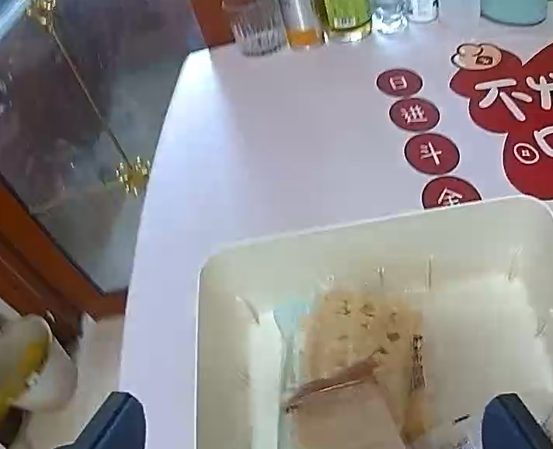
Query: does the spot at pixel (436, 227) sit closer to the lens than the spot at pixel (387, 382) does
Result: no
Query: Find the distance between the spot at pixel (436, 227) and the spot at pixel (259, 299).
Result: 14.2 cm
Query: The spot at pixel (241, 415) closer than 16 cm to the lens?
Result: no
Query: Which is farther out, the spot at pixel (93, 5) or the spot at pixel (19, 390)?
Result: the spot at pixel (19, 390)
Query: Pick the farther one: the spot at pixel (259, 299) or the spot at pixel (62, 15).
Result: the spot at pixel (62, 15)
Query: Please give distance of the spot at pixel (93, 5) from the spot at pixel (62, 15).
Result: 6.0 cm
